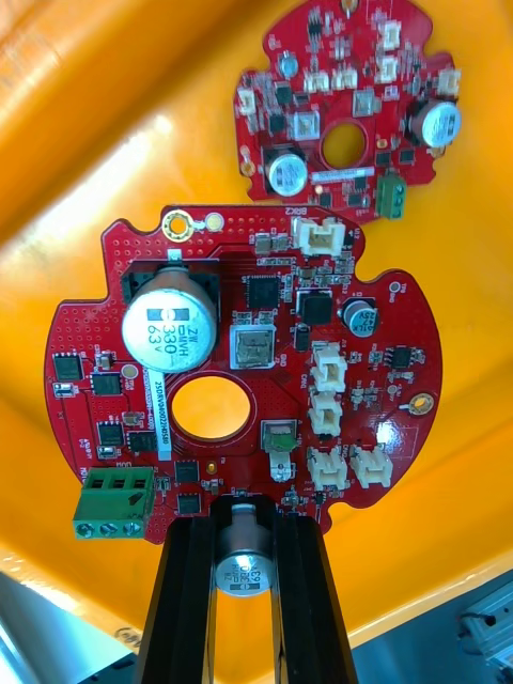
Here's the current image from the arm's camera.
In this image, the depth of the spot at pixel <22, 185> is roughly 16.1 centimeters.
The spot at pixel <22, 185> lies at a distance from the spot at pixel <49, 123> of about 3.8 centimeters.
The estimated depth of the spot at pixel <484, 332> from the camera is 23.1 centimeters.
